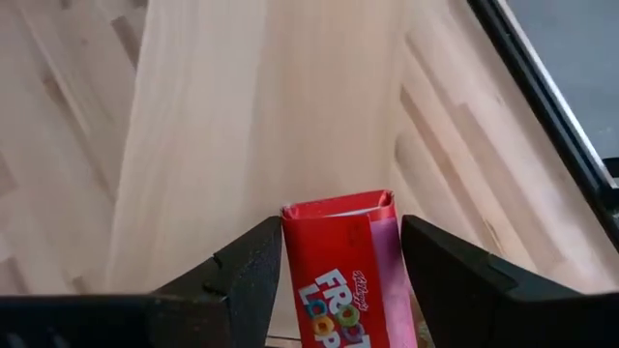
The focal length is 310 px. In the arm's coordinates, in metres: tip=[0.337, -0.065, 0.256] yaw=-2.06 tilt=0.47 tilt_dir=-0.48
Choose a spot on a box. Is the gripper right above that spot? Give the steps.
Box: pixel (343, 256)
Going straight down, the gripper lands at: (345, 227)
Offset right in the picture: about -0.001 m
Offset up in the picture: about -0.009 m
Picture right, in the arm's axes = (cos(yaw), sin(yaw)) = (cos(-2.06), sin(-2.06)) = (-0.470, -0.883)
Picture up, in the arm's axes = (-sin(yaw), cos(yaw)) = (0.883, -0.470)
Move = offset right * picture right + offset up * picture up = -0.001 * (-0.470, -0.883) + (-0.009) * (0.883, -0.470) = (-0.007, 0.005) m
Target = tip + move = (0.337, -0.065) + (-0.007, 0.005) = (0.330, -0.060) m
Length of the move = sqrt((-0.007)^2 + 0.005^2) = 0.009 m
Lined up (within 0.02 m)? 0.009 < 0.02, so yes
